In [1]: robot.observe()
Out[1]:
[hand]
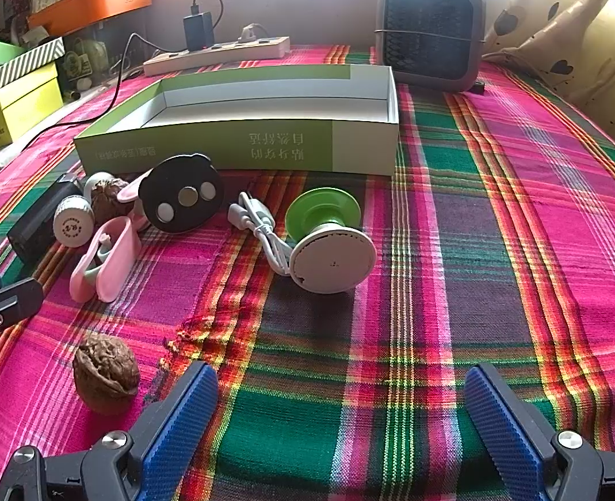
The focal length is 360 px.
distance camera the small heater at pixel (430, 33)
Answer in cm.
30.3 cm
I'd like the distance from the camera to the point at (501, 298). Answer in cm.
13.9 cm
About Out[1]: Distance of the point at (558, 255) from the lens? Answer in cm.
15.5 cm
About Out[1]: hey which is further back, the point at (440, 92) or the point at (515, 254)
the point at (440, 92)
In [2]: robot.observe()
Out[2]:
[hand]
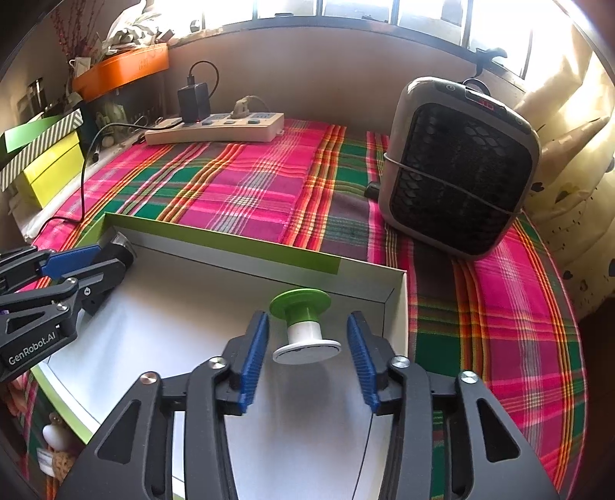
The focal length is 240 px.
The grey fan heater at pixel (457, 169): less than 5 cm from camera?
no
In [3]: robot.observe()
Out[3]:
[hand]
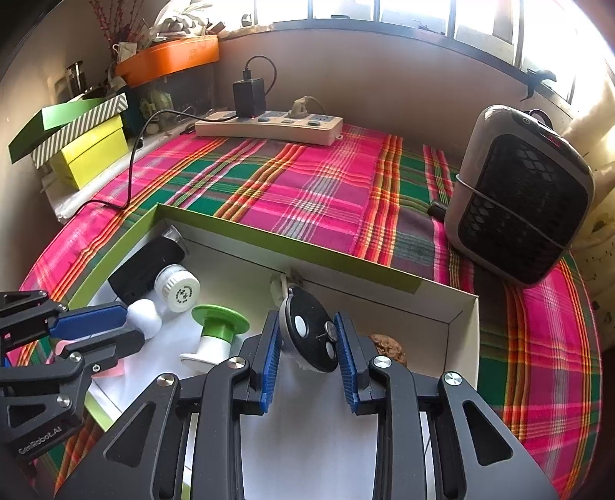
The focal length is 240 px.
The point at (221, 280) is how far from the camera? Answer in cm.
15.8 cm
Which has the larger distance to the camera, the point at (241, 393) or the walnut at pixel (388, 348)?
the walnut at pixel (388, 348)
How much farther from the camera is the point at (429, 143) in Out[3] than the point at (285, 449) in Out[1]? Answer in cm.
26.1 cm
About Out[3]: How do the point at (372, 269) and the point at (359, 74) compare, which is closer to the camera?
the point at (372, 269)
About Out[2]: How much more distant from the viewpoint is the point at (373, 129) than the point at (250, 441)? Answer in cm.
30.3 cm
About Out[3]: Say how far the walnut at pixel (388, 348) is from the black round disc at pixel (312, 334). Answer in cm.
3.9 cm
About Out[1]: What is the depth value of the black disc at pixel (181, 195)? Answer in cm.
17.8 cm
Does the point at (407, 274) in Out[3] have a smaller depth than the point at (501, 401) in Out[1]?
no
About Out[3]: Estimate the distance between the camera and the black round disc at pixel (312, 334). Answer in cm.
10.7 cm
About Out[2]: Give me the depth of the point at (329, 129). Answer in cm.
35.4 cm
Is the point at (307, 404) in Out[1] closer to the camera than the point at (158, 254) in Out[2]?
yes
